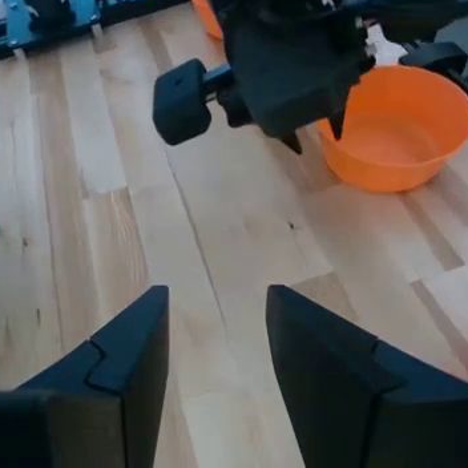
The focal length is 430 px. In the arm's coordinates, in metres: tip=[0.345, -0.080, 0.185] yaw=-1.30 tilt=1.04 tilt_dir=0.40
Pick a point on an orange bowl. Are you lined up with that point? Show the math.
Orange bowl: pixel (410, 122)
Going straight down, the gripper lands at: (270, 461)
Offset right in the picture ~ 0.159 m
Offset up in the picture ~ 0.261 m
Picture right, in the arm's axes = (cos(yaw), sin(yaw)) = (cos(-1.30), sin(-1.30)) = (0.267, -0.964)
Picture up, in the arm's axes = (-sin(yaw), cos(yaw)) = (0.964, 0.267)
Move = offset right * picture right + offset up * picture up = 0.159 * (0.267, -0.964) + 0.261 * (0.964, 0.267) = (0.294, -0.084) m
New position = tip + move = (0.345, -0.080) + (0.294, -0.084) = (0.639, -0.164) m
Distance to move = sqrt(0.294**2 + (-0.084)**2) = 0.306 m
Lined up (within 0.02 m)? 0.306 >= 0.02, so no
